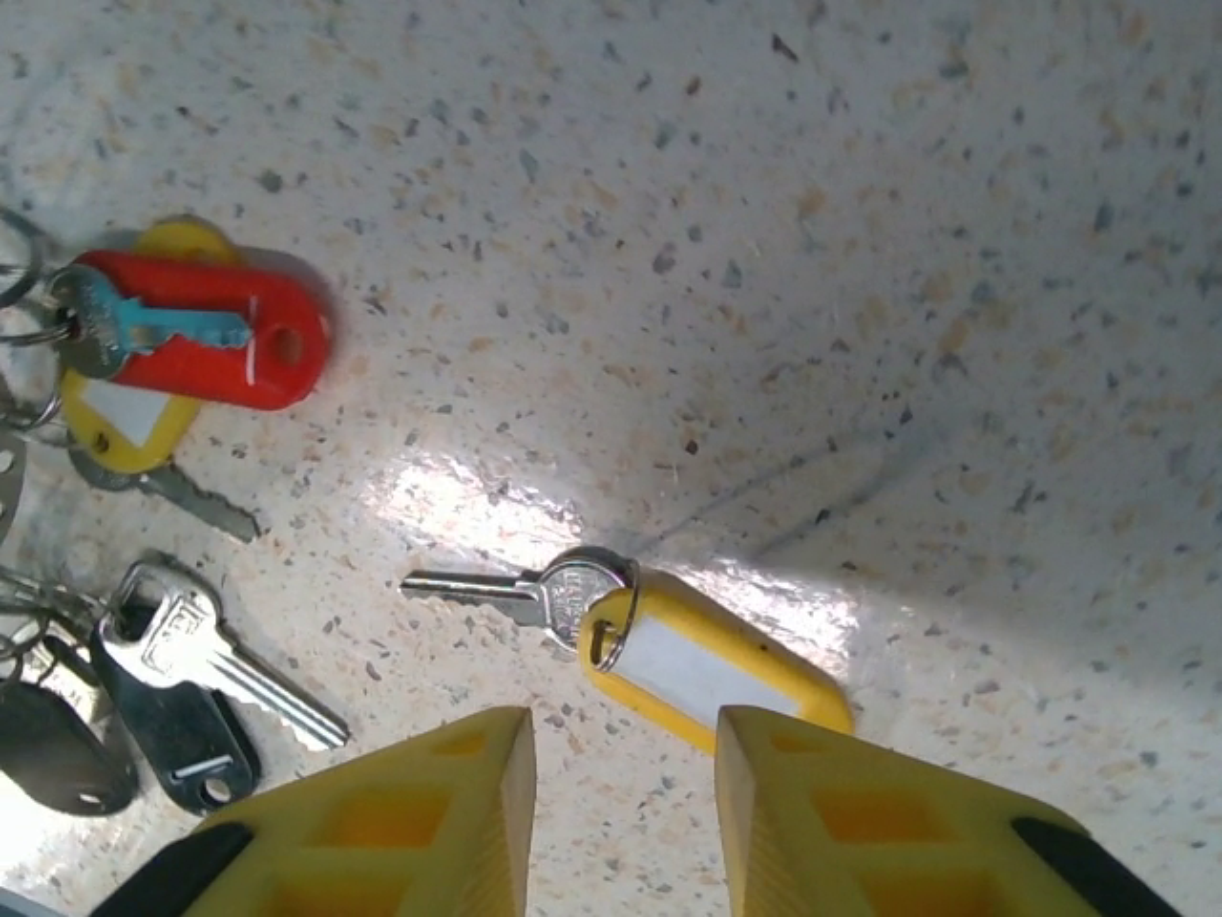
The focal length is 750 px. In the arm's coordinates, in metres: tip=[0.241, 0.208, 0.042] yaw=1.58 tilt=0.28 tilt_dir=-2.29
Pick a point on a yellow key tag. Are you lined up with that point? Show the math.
Yellow key tag: pixel (673, 658)
Going straight down, the gripper lands at: (660, 636)
Gap right in the image: about 0.002 m
Gap up in the image: about -0.004 m
Image right, in the arm's axes = (cos(yaw), sin(yaw)) = (cos(1.58), sin(1.58)) = (-0.009, 1.000)
Image up, in the arm's axes = (-sin(yaw), cos(yaw)) = (-1.000, -0.009)
Move = gap right * image right + gap up * image up = 0.002 * (-0.009, 1.000) + (-0.004) * (-1.000, -0.009) = (0.004, 0.002) m
New position = tip + move = (0.241, 0.208) + (0.004, 0.002) = (0.245, 0.210) m
Distance to move = sqrt(0.004^2 + 0.002^2) = 0.004 m
Lined up (within 0.02 m)? 0.004 < 0.02, so yes
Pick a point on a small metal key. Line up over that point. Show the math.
Small metal key: pixel (548, 600)
Going straight down, the gripper lands at: (660, 636)
Gap right in the image: about -0.019 m
Gap up in the image: about 0.002 m
Image right, in the arm's axes = (cos(yaw), sin(yaw)) = (cos(1.58), sin(1.58)) = (-0.009, 1.000)
Image up, in the arm's axes = (-sin(yaw), cos(yaw)) = (-1.000, -0.009)
Move = gap right * image right + gap up * image up = -0.019 * (-0.009, 1.000) + 0.002 * (-1.000, -0.009) = (-0.002, -0.019) m
New position = tip + move = (0.241, 0.208) + (-0.002, -0.019) = (0.239, 0.189) m
Distance to move = sqrt((-0.002)^2 + (-0.019)^2) = 0.019 m
Lined up already (within 0.02 m)? 0.019 < 0.02, so yes
